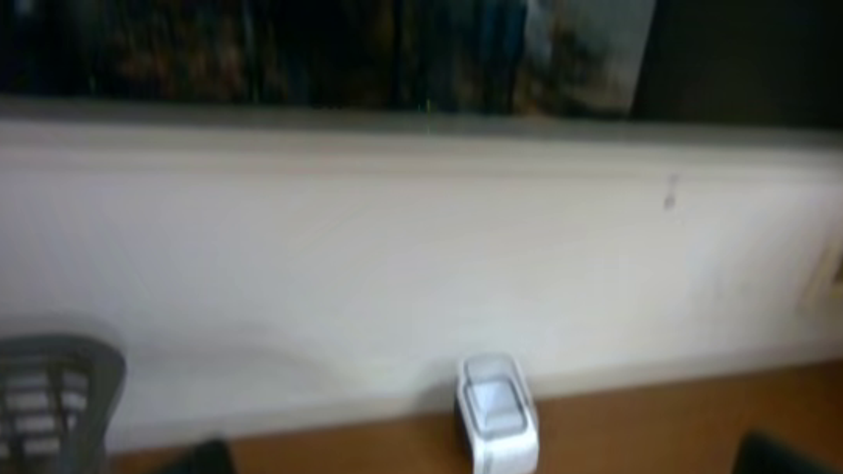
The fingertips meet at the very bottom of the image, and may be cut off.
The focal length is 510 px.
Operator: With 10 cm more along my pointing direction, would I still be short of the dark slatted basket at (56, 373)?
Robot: Yes
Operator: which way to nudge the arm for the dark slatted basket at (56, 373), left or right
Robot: Left
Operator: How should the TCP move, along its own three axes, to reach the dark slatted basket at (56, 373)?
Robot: Left by 31.7 cm, down by 15.1 cm, forward by 22.7 cm
